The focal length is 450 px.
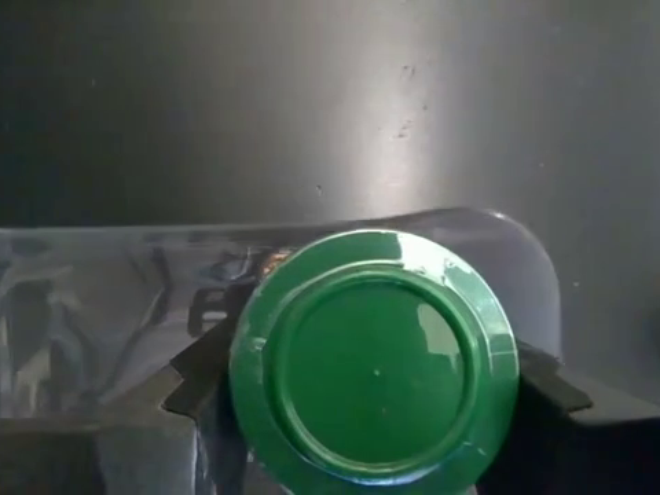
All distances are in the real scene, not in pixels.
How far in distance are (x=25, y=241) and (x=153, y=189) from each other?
54 mm

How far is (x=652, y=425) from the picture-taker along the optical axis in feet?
0.16

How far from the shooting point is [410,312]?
68 millimetres

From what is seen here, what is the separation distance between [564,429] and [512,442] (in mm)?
15

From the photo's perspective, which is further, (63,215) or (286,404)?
(63,215)

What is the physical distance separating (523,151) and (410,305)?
0.16 metres

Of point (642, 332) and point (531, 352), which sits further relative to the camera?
point (642, 332)

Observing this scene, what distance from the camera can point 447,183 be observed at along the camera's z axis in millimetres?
197

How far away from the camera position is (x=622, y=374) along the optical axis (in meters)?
0.20

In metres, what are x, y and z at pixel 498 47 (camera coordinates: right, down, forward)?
(0.074, -0.089, 0.202)

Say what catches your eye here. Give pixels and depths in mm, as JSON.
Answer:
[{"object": "green-lidded jar", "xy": [374, 358], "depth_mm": 66}]

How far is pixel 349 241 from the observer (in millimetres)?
72

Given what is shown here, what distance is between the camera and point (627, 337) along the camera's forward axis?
0.20m

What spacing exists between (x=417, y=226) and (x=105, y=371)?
14.2cm

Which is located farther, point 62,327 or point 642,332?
point 642,332

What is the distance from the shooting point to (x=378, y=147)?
195 millimetres

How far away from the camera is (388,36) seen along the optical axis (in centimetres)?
19.8

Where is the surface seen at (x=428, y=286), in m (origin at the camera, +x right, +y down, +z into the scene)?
(0.015, 0.006, 0.068)
